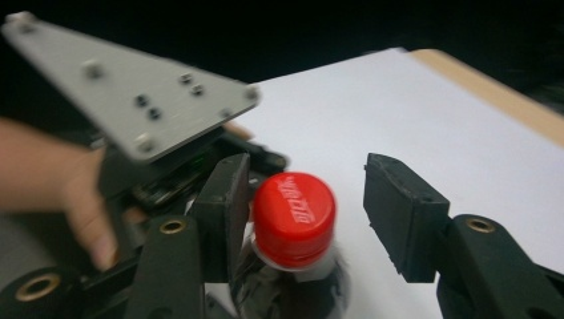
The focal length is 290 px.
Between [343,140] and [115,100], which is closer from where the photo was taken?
[115,100]

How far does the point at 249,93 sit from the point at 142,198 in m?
0.075

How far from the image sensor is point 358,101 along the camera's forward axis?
1.540ft

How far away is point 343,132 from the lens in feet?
1.375

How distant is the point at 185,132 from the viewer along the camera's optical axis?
122 mm

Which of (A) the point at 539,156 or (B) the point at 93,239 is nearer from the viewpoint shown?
(B) the point at 93,239

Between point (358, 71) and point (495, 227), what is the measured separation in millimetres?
519

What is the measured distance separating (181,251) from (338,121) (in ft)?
1.308

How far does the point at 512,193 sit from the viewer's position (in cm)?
32.9

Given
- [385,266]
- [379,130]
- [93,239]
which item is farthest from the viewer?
[379,130]

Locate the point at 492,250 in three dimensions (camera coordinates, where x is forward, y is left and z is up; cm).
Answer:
(5.7, -4.2, -1.8)

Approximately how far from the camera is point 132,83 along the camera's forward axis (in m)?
0.119

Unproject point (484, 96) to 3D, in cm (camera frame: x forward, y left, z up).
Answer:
(46.6, -33.2, 10.4)

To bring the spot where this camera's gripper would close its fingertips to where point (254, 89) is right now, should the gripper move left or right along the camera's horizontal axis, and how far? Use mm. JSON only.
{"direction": "left", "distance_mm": 22}

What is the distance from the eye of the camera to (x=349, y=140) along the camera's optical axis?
40.6 cm

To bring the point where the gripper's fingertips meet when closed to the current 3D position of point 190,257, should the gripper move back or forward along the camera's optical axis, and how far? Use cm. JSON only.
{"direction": "back", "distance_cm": 5.2}

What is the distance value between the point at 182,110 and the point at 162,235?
0.070 m

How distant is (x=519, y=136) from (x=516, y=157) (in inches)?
1.89

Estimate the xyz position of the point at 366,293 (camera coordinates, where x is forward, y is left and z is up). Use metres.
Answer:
(0.262, -0.078, -0.121)

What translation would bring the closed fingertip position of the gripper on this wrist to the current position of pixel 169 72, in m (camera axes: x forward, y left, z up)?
(0.015, 0.058, 0.047)

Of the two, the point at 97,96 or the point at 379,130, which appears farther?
the point at 379,130

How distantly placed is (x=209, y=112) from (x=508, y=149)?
1.364ft

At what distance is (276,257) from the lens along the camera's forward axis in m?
0.094

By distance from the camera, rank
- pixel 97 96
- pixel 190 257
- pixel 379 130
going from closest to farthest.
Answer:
1. pixel 190 257
2. pixel 97 96
3. pixel 379 130

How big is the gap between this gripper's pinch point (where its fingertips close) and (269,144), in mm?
299

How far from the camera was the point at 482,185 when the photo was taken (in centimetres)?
33.9

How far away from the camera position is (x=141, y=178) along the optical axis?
141 millimetres
